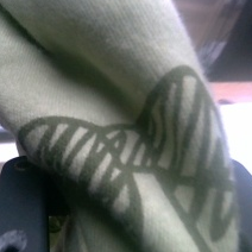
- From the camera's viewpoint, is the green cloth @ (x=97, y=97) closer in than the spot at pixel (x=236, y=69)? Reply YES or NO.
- YES.
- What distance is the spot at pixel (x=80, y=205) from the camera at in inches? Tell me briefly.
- The spot at pixel (x=80, y=205) sits 2.7 in from the camera.
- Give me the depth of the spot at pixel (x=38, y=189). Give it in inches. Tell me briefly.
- Along the camera's viewing axis, the spot at pixel (x=38, y=189) is 2.8 in out.
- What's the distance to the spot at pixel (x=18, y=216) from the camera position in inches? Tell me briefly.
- The depth of the spot at pixel (x=18, y=216) is 2.4 in.
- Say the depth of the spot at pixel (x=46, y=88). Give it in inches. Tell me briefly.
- The spot at pixel (x=46, y=88) appears at a camera distance of 2.6 in.
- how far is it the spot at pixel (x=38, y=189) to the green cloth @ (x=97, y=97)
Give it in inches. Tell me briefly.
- The distance from the spot at pixel (x=38, y=189) to the green cloth @ (x=97, y=97) is 1.3 in.
